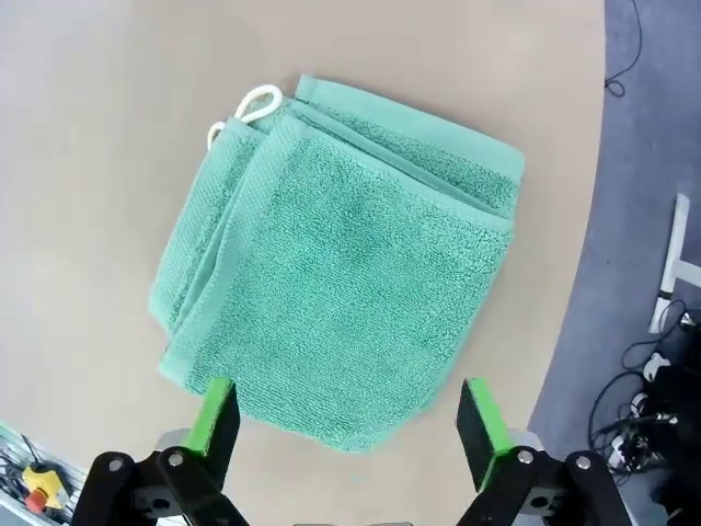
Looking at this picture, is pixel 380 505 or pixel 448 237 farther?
pixel 380 505

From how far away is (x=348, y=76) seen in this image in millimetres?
240

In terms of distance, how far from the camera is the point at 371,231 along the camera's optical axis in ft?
0.778

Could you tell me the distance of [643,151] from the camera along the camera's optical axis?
100.7 cm

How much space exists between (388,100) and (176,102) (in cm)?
15.2

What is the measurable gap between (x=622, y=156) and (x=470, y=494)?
1185 millimetres

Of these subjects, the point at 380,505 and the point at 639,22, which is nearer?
the point at 380,505

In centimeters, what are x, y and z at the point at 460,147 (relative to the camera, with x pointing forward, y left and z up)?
(22.4, -6.5, 7.4)

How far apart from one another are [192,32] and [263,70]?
0.069 m

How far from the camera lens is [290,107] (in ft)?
0.770

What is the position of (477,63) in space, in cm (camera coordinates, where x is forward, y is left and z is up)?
(23.1, -8.4, 14.0)

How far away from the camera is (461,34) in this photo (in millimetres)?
227

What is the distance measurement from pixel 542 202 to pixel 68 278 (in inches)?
15.42

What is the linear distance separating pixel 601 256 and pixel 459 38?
45.16 inches

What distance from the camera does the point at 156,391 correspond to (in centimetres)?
30.8

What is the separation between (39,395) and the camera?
33.0 cm

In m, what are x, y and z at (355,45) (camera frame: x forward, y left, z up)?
(0.235, -0.002, 0.151)

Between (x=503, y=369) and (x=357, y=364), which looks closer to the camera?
(x=357, y=364)

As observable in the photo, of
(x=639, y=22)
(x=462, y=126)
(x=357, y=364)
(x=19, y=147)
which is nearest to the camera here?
(x=462, y=126)

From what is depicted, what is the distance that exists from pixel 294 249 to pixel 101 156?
0.606 feet

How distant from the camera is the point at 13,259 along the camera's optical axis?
11.59 inches

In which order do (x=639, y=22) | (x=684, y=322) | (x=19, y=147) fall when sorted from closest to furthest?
(x=19, y=147) → (x=639, y=22) → (x=684, y=322)

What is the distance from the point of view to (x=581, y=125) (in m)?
0.234
